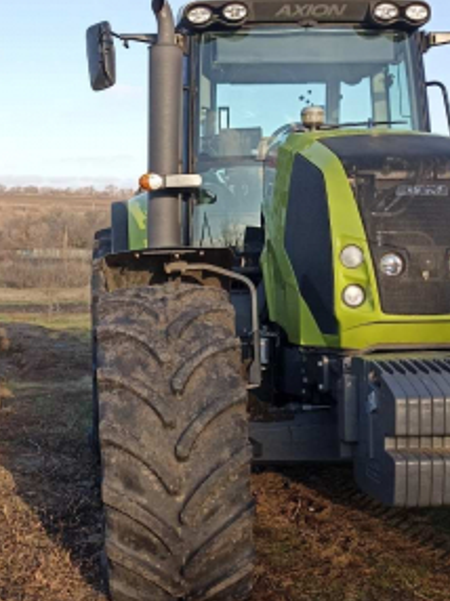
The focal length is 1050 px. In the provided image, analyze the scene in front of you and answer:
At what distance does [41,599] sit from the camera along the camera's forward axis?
4351 mm

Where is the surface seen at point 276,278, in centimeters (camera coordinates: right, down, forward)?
(25, -11, 514)

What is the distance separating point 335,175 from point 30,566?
2.23 metres

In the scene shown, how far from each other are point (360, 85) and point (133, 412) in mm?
2930

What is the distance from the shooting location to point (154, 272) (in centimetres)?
511

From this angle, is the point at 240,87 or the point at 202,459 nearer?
the point at 202,459

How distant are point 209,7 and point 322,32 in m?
0.71

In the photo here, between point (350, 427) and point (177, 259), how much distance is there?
1.24 meters

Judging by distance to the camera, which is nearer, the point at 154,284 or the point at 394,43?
the point at 154,284

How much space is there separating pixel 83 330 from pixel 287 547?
1043 cm

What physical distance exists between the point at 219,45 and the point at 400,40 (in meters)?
1.03

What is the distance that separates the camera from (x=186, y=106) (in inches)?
235

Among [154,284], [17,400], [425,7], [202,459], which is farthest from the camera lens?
[17,400]

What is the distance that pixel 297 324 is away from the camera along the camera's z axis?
15.8 ft

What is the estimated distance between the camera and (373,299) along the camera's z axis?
4467 mm

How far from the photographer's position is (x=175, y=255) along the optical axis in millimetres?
4896

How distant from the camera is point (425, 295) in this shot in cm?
450

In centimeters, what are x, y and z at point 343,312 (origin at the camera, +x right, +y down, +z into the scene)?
(50, 5, 447)

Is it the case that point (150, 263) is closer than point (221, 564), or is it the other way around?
point (221, 564)

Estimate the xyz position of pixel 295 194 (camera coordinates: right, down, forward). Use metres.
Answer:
(0.33, -0.49, 4.90)

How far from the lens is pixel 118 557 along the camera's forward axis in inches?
156

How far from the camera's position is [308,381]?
4778mm

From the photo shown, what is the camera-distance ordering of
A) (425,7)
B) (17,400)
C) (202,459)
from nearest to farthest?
(202,459) → (425,7) → (17,400)
